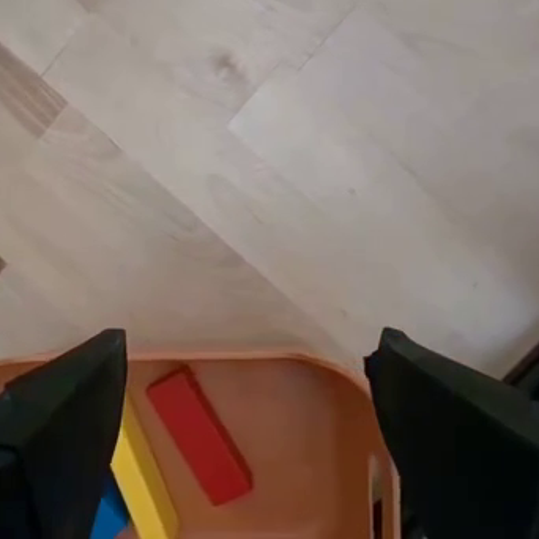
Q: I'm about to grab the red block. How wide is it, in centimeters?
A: 2.8
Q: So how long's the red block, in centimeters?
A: 7.9
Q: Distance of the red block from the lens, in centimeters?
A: 27.9
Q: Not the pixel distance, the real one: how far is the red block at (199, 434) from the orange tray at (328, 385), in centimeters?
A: 7.6
